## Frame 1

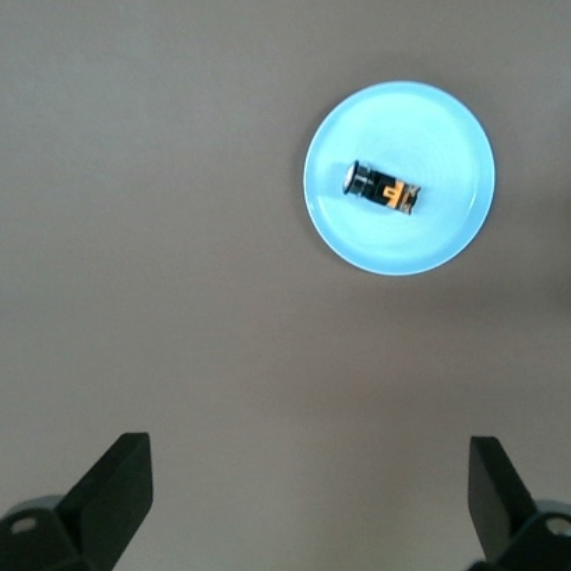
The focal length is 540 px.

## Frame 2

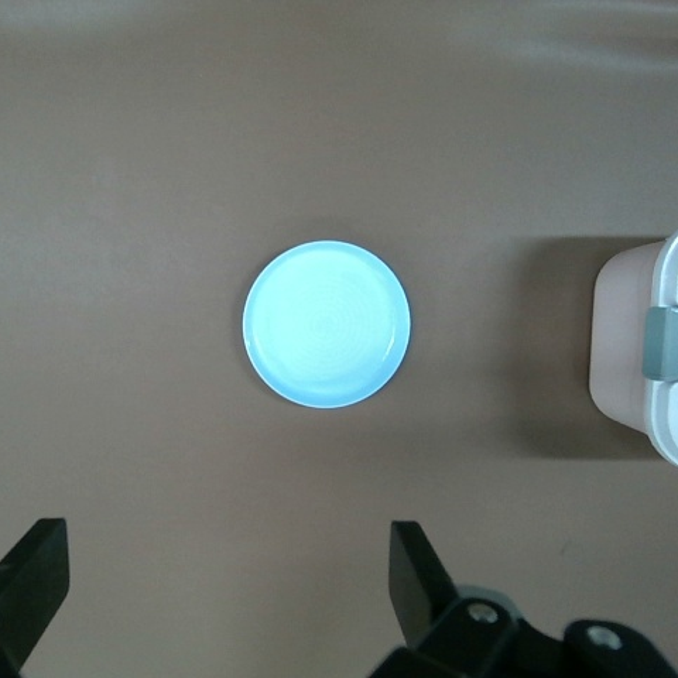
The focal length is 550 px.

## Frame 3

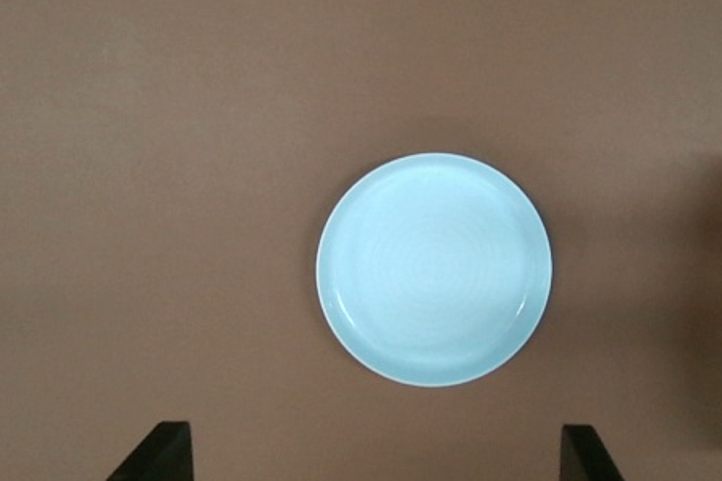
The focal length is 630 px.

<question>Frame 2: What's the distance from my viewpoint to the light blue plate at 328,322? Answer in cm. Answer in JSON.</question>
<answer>{"answer_cm": 62.3}</answer>
